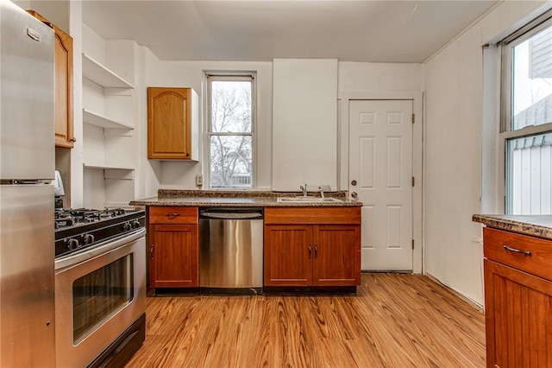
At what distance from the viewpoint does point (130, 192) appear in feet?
9.20

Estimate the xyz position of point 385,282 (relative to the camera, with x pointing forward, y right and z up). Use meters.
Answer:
(2.96, 1.17, -1.06)

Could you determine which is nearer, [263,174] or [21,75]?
[21,75]

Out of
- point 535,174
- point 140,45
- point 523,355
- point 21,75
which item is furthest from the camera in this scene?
point 140,45

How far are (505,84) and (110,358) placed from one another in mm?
3358

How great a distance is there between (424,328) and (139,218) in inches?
85.6

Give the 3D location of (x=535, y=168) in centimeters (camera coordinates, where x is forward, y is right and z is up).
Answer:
(200, 188, 12)

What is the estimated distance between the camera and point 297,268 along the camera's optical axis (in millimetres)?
2566

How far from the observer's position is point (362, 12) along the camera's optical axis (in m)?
2.28

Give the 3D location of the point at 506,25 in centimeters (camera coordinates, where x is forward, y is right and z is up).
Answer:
(207, 173, 119)

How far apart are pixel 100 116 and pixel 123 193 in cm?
86

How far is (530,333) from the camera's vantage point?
114cm

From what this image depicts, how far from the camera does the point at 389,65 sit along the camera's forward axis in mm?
3268

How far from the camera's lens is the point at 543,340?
1087 mm

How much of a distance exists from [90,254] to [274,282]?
5.33ft

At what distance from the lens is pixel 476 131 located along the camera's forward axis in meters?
2.40

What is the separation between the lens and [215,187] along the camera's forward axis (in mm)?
3336

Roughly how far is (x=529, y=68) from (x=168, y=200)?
10.4ft

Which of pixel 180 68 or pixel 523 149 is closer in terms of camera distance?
pixel 523 149

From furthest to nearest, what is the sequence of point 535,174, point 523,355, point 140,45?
point 140,45, point 535,174, point 523,355

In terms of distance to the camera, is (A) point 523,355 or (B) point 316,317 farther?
(B) point 316,317

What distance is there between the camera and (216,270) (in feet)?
8.46

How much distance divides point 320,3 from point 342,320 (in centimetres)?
249
